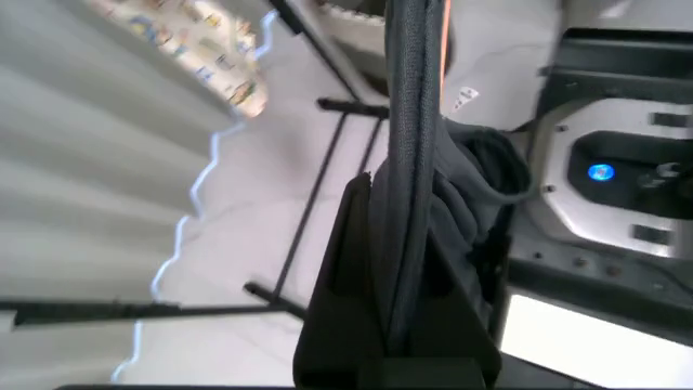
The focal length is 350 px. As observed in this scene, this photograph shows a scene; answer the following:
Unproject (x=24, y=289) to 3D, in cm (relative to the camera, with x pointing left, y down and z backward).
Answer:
(96.0, 27.6, -103.7)

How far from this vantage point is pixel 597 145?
1.076 feet

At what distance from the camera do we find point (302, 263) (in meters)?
1.180

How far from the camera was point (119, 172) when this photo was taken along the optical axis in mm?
1183

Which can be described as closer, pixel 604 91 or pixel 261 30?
pixel 604 91

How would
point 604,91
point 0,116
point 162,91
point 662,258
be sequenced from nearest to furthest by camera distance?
1. point 662,258
2. point 604,91
3. point 0,116
4. point 162,91

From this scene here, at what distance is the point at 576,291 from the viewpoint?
304 millimetres

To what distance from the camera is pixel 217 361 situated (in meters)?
1.207

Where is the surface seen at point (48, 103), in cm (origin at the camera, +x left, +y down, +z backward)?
(83.1, -26.4, -96.7)

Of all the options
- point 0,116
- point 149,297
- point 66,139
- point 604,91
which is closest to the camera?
point 604,91

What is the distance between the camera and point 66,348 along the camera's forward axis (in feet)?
3.815

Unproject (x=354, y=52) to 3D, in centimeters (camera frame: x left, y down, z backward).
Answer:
(-2.8, -40.3, -97.2)

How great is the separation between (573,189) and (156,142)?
4.301 ft

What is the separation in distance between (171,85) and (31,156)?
47.0 cm

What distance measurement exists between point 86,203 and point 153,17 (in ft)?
3.015

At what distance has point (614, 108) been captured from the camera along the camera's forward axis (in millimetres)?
324

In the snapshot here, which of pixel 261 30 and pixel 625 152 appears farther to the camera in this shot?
pixel 261 30

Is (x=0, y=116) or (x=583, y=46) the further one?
(x=0, y=116)

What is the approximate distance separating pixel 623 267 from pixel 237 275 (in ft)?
3.889

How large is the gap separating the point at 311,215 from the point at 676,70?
1.007 m

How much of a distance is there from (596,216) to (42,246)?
135.9 cm

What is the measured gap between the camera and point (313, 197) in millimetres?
1232

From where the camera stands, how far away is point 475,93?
1.086 m
